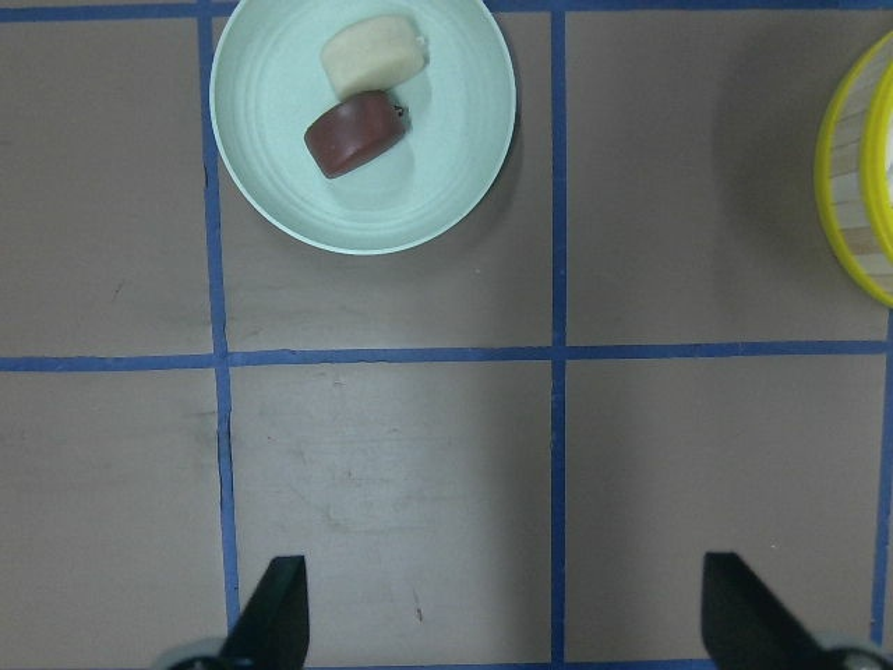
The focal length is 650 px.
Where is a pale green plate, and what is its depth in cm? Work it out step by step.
Pixel: (395, 203)
Endpoints: (214, 127), (512, 127)
Apparent size = 512 - 214 = 298 px
Real size: about 19.6 cm
Depth = focal length * real size / apparent size = 650 * 19.6 / 298 = 42.8 cm
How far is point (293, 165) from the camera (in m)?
0.446
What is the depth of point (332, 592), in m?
0.478
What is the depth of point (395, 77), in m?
0.434
